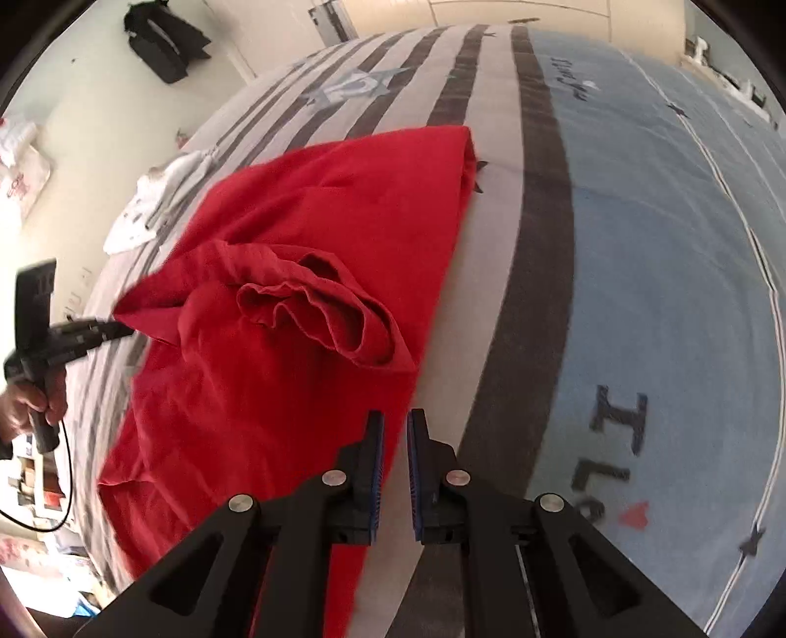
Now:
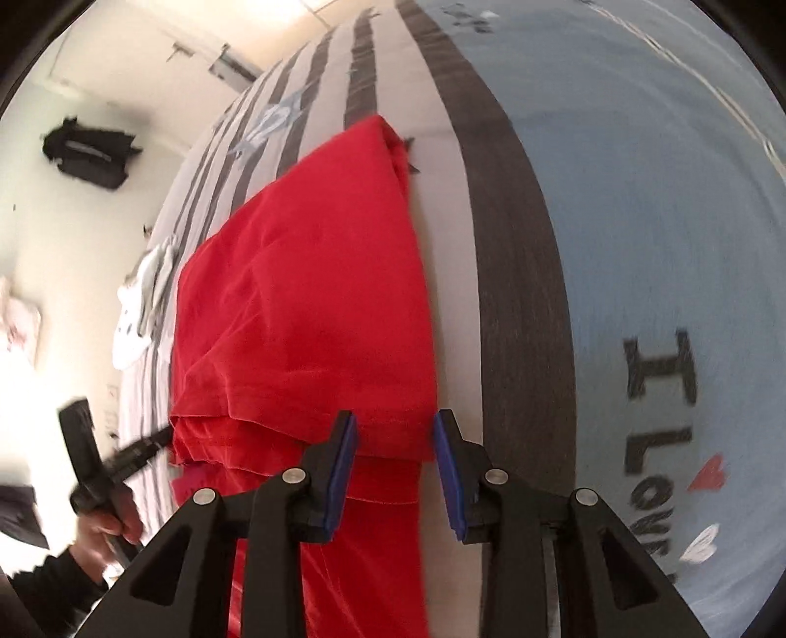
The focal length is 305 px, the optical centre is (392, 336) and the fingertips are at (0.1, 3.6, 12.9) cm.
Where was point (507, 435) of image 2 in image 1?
[489, 431]
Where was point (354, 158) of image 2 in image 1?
[431, 153]
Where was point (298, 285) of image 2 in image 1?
[338, 232]
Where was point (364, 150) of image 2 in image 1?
[442, 151]
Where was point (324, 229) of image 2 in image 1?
[381, 198]
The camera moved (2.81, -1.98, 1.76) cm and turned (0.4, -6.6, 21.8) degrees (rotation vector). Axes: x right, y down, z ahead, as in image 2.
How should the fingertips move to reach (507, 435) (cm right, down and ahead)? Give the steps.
Same point in image 1: (489, 431)
Lens distortion: too large to triangulate
Estimated depth ≈ 11.4 cm
Right of the camera ≈ 4.7 cm
Down from the camera ≈ 4.1 cm
From the fingertips = (right, down, depth) − fingertips = (4.7, 4.1, 11.4) − (0.1, 3.6, 12.9) = (4.6, 0.5, -1.5) cm
Between the fingers? maybe
